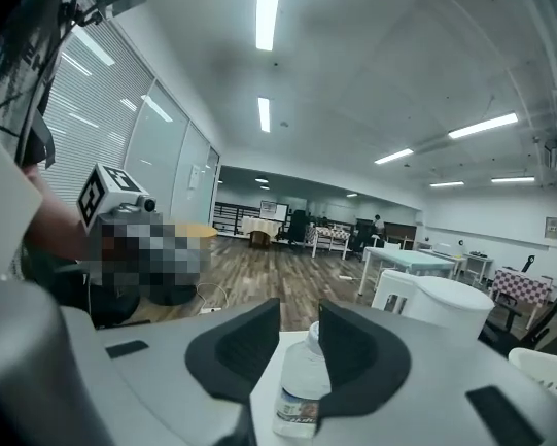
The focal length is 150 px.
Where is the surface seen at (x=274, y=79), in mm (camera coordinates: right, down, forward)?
(-169, -2892, 2509)

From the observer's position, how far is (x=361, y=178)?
15.199ft

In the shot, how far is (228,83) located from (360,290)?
4.750 m

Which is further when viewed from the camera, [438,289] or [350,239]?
[350,239]

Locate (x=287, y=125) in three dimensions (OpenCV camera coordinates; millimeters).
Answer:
(154, -2066, 2970)

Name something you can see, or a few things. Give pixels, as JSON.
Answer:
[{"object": "bottle", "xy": [302, 390]}]

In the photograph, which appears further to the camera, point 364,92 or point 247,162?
point 247,162

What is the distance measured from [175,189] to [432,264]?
394.5cm

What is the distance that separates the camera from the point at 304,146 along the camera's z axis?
4.494 meters

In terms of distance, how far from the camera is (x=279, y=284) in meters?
2.254

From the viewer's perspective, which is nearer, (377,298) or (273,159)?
(377,298)

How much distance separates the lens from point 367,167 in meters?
4.586

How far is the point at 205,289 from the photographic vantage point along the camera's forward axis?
1.816 meters

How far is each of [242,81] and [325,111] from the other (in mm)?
1998

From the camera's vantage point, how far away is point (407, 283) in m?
0.190

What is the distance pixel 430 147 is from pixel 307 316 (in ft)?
15.893

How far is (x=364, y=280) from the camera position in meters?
2.101

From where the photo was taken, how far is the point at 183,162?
2.518 m
